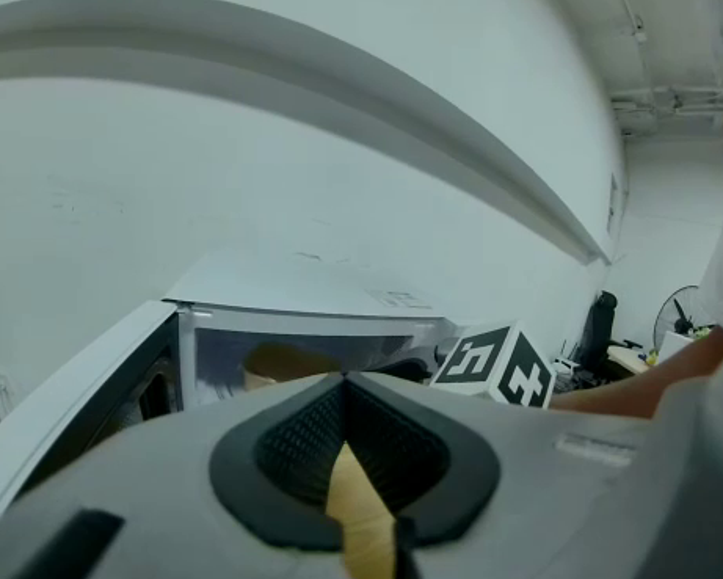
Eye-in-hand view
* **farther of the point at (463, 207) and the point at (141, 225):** point at (463, 207)
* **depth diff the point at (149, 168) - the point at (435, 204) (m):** -0.390
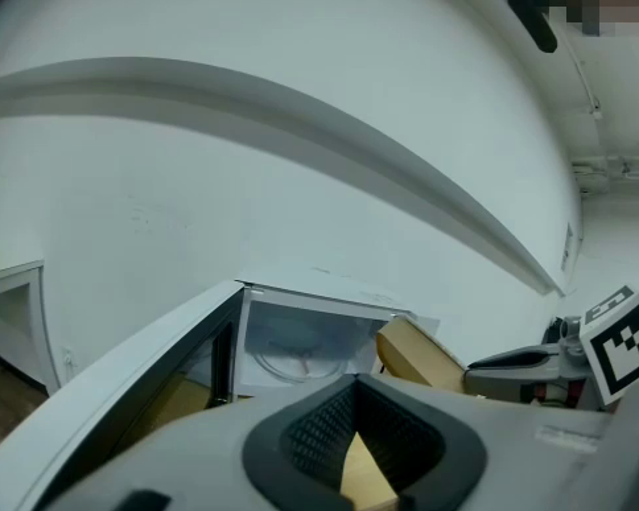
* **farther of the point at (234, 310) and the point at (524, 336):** point at (524, 336)
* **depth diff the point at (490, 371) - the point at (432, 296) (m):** -0.765
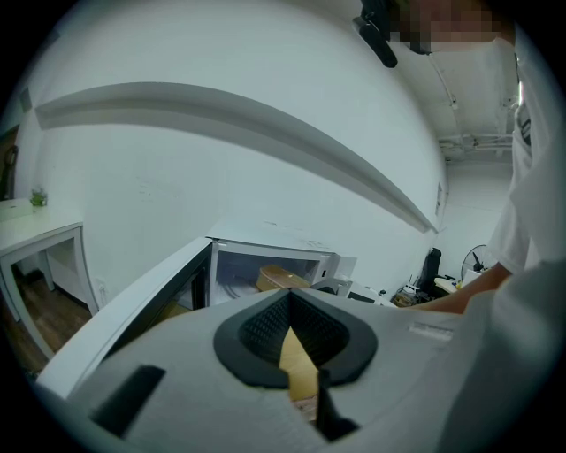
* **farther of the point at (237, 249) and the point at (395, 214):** point at (395, 214)
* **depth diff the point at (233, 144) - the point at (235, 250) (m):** 0.286
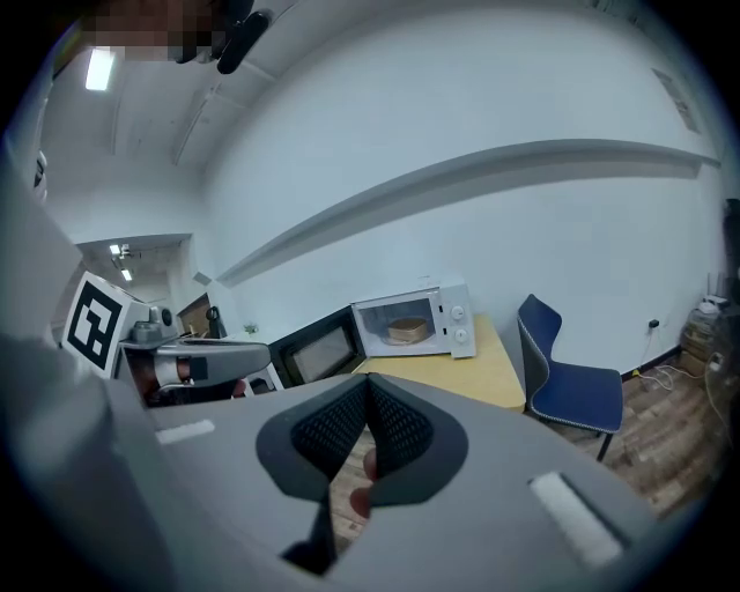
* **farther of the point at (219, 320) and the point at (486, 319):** point at (219, 320)
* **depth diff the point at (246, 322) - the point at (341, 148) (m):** 1.093
